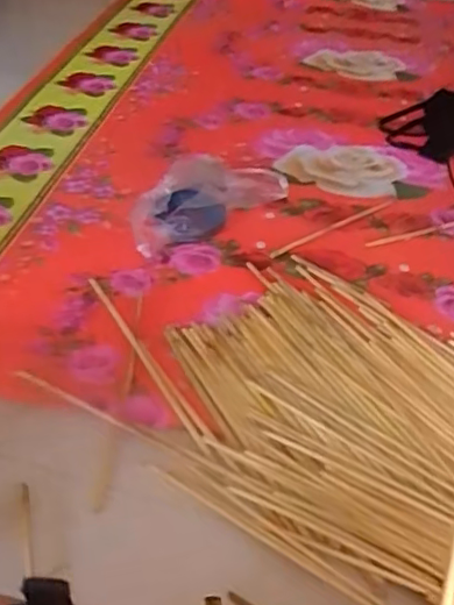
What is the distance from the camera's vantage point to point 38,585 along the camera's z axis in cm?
32.4

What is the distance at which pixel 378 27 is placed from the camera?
2402 millimetres

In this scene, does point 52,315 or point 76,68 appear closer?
point 52,315

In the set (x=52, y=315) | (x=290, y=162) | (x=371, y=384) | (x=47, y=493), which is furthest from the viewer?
(x=290, y=162)

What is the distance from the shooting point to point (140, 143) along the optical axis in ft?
5.580

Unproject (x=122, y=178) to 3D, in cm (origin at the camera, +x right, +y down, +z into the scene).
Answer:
(-24.7, -29.3, 161.5)

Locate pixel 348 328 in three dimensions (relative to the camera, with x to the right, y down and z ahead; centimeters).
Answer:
(21.1, 4.5, 120.3)

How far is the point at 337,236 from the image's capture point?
1455mm

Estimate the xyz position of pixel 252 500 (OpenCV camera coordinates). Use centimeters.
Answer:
(3.4, 27.0, 94.9)

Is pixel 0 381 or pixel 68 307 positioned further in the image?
pixel 68 307

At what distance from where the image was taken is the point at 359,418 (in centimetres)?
104.2

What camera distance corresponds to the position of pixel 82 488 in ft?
3.197

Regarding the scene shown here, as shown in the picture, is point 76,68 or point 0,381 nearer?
point 0,381

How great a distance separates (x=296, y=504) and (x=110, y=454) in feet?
0.922

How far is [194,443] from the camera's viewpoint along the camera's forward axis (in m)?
1.019

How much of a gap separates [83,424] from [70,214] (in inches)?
22.37

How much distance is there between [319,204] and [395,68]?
0.828m

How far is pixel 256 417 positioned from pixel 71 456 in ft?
0.912

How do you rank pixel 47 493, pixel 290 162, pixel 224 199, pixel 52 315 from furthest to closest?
1. pixel 290 162
2. pixel 224 199
3. pixel 52 315
4. pixel 47 493

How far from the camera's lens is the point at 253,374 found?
111.4 centimetres

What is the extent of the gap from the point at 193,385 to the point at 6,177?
77.9 cm

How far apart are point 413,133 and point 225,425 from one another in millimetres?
1083

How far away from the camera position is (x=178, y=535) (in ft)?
3.049
